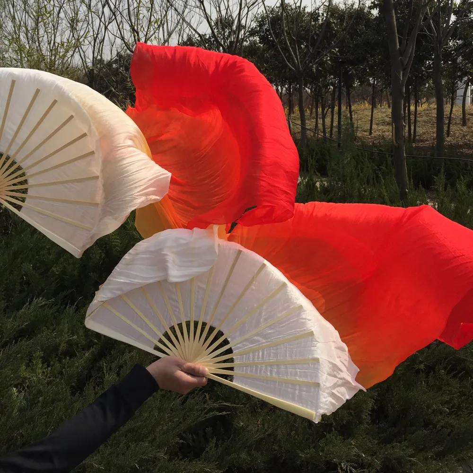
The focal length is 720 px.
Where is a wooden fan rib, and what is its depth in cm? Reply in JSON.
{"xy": [262, 363], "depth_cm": 155.3}
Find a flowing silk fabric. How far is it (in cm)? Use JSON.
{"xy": [213, 138], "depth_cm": 197.3}
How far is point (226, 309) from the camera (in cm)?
161.1
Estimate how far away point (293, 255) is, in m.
1.859
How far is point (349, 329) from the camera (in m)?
1.776
